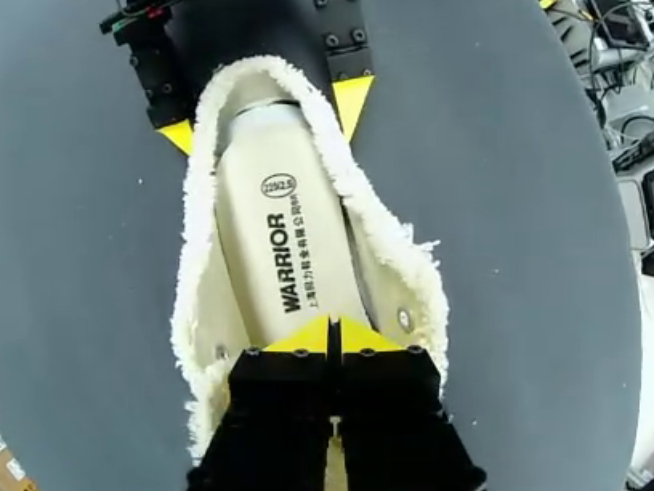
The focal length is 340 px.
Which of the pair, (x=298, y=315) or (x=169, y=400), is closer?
(x=298, y=315)

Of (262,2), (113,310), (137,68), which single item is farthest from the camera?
(113,310)

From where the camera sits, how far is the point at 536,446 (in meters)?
0.20

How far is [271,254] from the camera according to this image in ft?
0.46

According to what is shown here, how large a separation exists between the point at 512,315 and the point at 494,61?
0.16m

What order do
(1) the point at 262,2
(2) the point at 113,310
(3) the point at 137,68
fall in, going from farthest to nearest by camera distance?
(2) the point at 113,310, (1) the point at 262,2, (3) the point at 137,68

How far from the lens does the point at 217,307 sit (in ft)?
0.37

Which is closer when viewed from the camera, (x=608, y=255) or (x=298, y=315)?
(x=298, y=315)

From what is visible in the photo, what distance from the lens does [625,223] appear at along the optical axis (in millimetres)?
184

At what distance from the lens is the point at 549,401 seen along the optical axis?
0.650 feet

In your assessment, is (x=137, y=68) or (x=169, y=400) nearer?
(x=137, y=68)

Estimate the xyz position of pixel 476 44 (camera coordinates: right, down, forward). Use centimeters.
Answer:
(9.7, -12.6, 17.4)

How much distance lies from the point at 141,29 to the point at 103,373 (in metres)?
0.23

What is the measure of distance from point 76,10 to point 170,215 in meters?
0.21

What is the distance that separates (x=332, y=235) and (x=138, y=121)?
5.82 inches

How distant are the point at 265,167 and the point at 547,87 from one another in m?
0.19

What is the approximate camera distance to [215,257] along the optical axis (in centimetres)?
11.7

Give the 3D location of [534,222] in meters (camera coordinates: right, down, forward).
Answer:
(0.130, -0.011, 0.185)

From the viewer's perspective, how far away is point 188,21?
17.4 cm

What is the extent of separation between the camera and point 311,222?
0.461 ft

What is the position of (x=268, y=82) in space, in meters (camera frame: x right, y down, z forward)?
(-0.028, -0.075, 0.144)

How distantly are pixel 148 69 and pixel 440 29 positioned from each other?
175 mm

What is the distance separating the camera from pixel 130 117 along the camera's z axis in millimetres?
181
